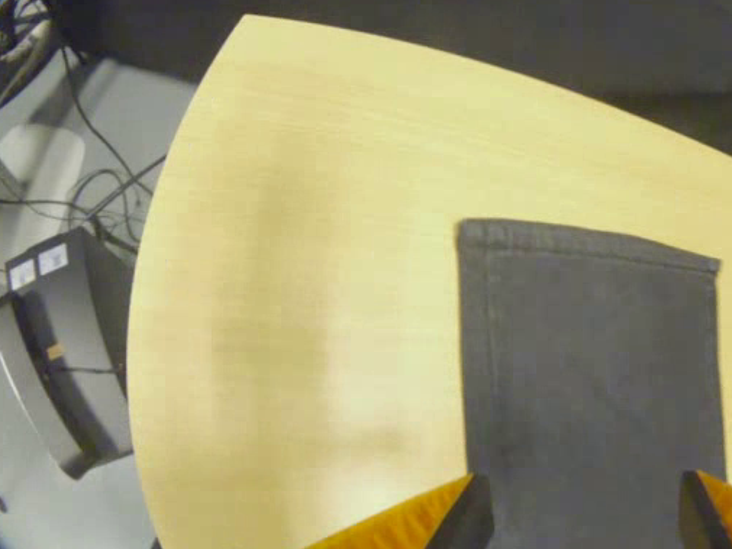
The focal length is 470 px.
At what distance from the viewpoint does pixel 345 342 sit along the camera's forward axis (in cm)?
27.0

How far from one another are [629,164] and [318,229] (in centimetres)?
26.7

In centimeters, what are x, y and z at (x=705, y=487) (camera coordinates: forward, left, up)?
(9.4, -8.9, -7.3)

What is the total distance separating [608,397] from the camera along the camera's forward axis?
286mm

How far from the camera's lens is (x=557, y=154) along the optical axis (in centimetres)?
32.7

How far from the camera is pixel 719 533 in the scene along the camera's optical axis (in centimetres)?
7.0

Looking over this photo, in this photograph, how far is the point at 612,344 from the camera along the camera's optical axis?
297mm

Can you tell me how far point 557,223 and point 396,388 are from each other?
0.574 ft

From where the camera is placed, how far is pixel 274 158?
0.948 ft

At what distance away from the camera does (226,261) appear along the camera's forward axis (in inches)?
10.70

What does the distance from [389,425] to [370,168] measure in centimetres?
17.8

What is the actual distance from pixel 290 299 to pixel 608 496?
0.864 ft

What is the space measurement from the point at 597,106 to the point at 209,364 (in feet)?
1.243

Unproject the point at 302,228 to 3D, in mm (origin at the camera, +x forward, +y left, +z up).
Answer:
(281, 40, 31)

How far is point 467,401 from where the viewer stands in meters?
0.274

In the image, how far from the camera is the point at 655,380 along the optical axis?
11.59 inches

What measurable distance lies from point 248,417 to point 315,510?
70 mm

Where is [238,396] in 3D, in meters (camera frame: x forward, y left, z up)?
(0.257, 0.080, -0.075)
